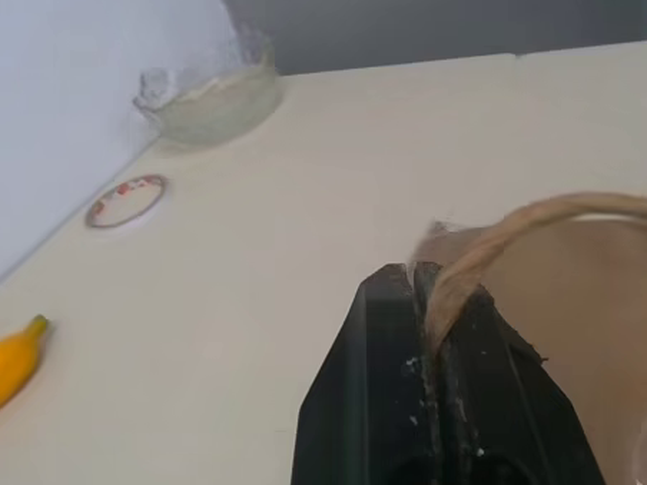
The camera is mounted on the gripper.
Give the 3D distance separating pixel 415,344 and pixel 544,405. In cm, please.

about 1.6 centimeters

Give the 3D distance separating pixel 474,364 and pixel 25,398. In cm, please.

about 42.2 centimeters

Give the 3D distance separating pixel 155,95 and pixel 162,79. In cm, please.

about 3.1 centimeters

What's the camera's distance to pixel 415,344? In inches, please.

about 2.6 inches

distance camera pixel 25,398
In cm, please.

about 41.0 centimeters

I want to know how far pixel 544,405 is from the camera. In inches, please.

about 2.4 inches

